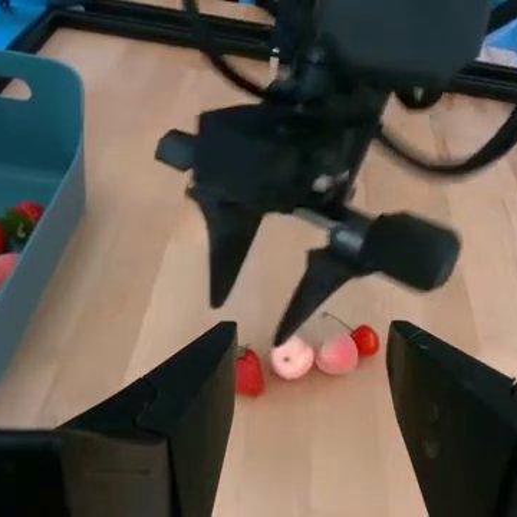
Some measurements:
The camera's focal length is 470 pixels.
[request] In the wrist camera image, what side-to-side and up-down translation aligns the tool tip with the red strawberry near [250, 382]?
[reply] left by 2.6 cm, then down by 13.7 cm
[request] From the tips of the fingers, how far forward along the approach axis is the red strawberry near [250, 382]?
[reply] 18.5 cm
